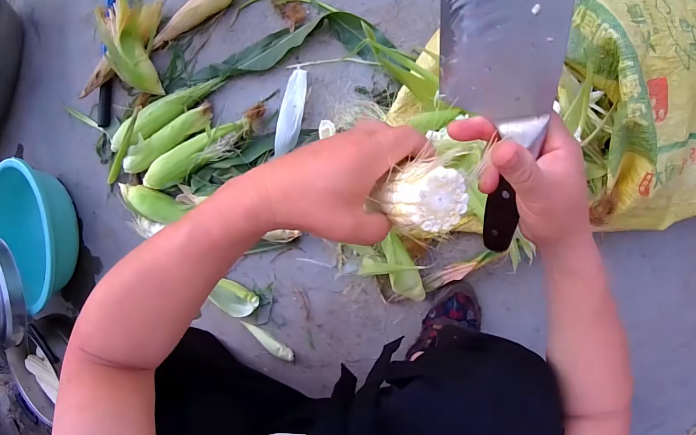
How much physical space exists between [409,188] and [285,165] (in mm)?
83

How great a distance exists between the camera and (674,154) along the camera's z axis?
38.4 cm

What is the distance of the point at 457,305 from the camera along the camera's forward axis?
1.909ft

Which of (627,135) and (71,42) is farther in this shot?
(71,42)

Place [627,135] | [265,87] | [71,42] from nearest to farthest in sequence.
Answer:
1. [627,135]
2. [265,87]
3. [71,42]

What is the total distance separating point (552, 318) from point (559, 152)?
5.88 inches

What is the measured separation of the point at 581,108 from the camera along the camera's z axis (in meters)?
0.397

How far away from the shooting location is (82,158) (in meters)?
0.713

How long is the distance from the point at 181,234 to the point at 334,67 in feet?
1.531

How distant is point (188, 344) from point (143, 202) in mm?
302

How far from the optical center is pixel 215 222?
0.234 metres

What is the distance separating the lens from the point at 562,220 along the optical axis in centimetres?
22.3

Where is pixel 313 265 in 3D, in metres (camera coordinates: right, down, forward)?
(-0.061, 0.085, 0.647)

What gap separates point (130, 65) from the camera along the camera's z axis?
22.70 inches

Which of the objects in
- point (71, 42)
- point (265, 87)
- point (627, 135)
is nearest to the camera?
point (627, 135)

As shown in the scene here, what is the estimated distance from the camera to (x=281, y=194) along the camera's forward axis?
240mm

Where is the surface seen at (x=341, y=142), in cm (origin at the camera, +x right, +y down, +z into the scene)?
(-0.4, -5.1, 24.7)

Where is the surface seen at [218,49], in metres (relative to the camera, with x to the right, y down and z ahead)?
(-0.249, -0.328, 0.634)

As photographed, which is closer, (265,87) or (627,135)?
(627,135)

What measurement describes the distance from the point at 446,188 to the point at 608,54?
0.369 meters

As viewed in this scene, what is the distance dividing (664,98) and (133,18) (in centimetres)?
90.6

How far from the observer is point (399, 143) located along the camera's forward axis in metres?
0.244
